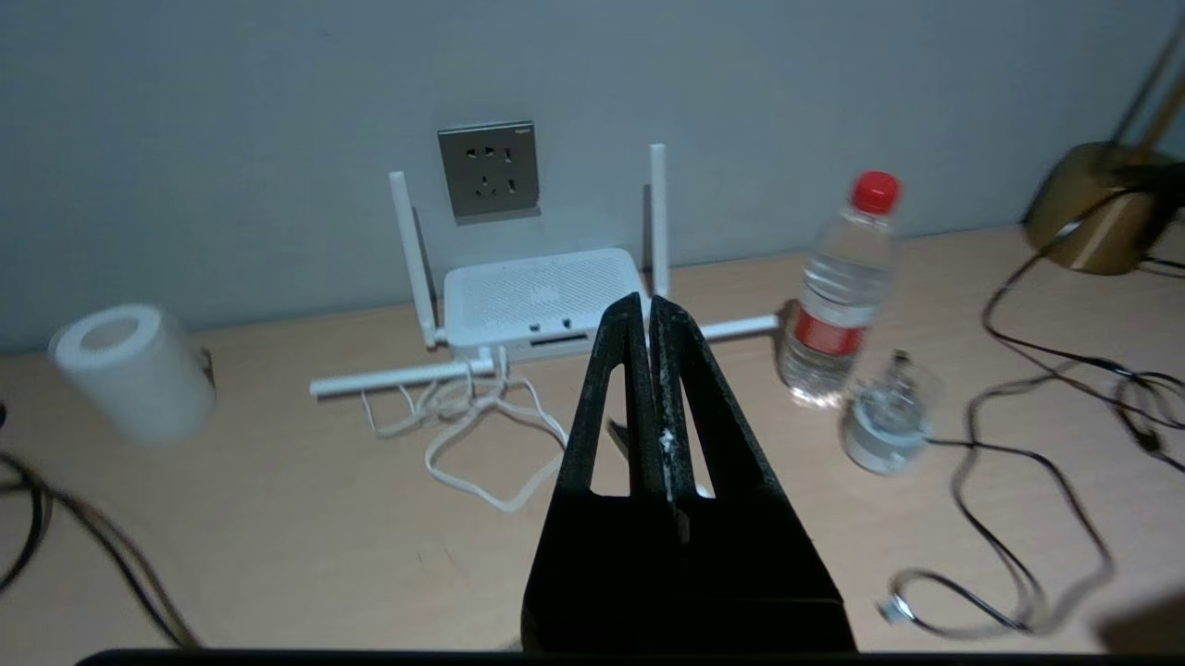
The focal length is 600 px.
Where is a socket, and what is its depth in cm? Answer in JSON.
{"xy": [487, 151], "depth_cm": 57.1}
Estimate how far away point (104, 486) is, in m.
0.510
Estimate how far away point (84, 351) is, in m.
0.462
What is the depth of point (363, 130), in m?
0.540
